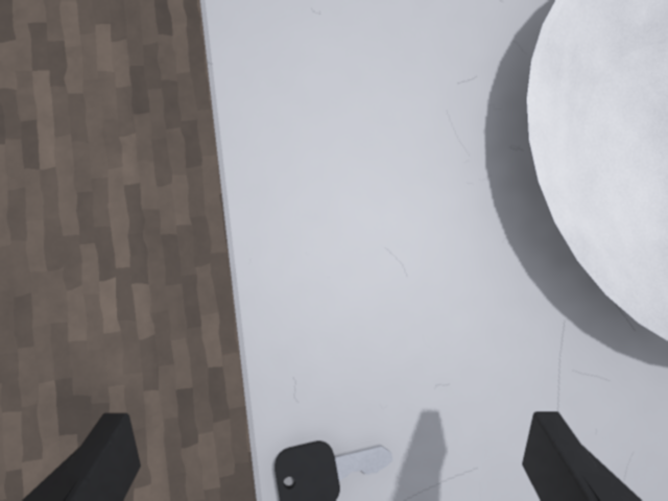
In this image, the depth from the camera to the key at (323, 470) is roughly 5.6 in.
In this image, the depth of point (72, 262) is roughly 37.5 in.
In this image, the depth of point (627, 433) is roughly 6.3 in.
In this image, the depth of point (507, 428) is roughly 6.1 in.
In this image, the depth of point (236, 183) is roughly 6.0 in.
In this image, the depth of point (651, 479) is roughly 6.3 in.
